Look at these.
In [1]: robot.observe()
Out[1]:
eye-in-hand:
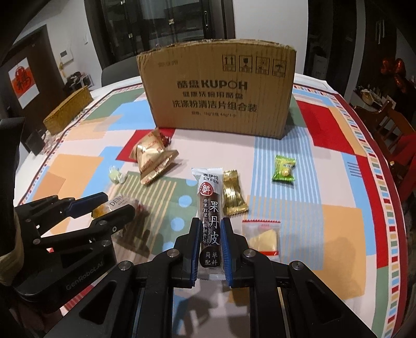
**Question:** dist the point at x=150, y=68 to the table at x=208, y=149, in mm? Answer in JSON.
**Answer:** {"result_mm": 162}

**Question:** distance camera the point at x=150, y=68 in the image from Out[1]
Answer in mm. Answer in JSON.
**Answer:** {"result_mm": 189}

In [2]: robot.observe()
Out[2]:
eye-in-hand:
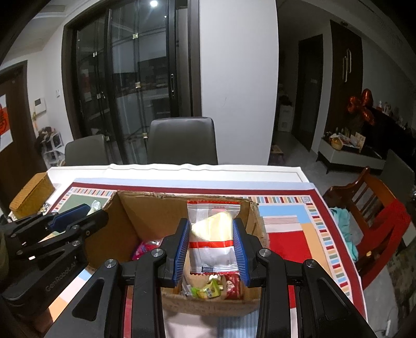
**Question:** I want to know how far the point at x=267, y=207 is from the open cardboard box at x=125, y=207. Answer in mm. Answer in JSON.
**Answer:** {"result_mm": 346}

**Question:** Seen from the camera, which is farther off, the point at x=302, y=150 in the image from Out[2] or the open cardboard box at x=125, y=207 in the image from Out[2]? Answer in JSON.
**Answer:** {"result": "point at x=302, y=150 in the image from Out[2]"}

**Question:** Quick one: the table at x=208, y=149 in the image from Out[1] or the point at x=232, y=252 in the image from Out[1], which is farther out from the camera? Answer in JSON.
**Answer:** {"result": "table at x=208, y=149 in the image from Out[1]"}

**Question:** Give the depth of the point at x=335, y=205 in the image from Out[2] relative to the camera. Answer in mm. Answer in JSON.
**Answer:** {"result_mm": 559}

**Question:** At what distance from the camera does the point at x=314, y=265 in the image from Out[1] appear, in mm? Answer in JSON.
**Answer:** {"result_mm": 131}

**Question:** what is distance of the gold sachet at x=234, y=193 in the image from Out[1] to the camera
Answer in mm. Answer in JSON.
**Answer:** {"result_mm": 188}

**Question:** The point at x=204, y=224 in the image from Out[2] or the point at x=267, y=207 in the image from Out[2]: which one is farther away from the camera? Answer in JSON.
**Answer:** {"result": "point at x=267, y=207 in the image from Out[2]"}

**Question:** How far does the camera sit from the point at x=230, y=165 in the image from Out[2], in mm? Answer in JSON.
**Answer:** {"result_mm": 600}

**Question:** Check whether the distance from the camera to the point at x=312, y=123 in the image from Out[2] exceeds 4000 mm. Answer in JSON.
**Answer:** {"result": false}

